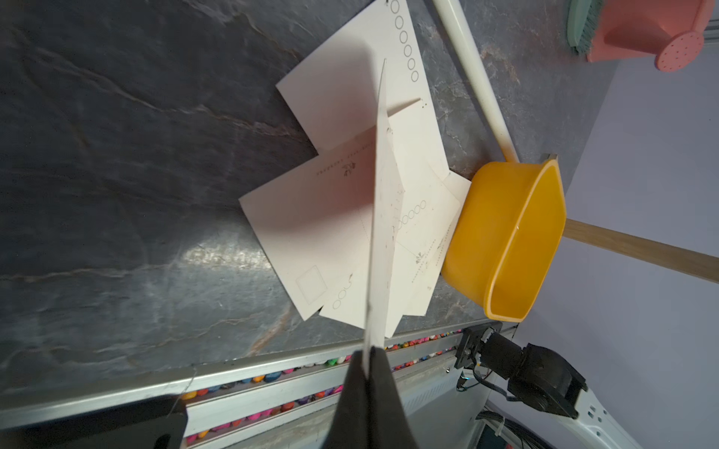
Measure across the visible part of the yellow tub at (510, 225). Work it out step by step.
Physical span ≈ 13.4 cm
Edges: (482, 306), (532, 164)
Apparent span = √((532 - 482)² + (306 - 164)²) = 151 px
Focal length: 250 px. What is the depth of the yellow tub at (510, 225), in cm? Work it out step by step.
Depth = focal length × physical span / apparent span = 250 × 13.4 / 151 = 22.2 cm
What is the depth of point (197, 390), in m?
0.15
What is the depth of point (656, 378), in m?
0.55
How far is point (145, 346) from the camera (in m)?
0.12
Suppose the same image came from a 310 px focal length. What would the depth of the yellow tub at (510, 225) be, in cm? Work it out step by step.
Depth = focal length × physical span / apparent span = 310 × 13.4 / 151 = 27.5 cm
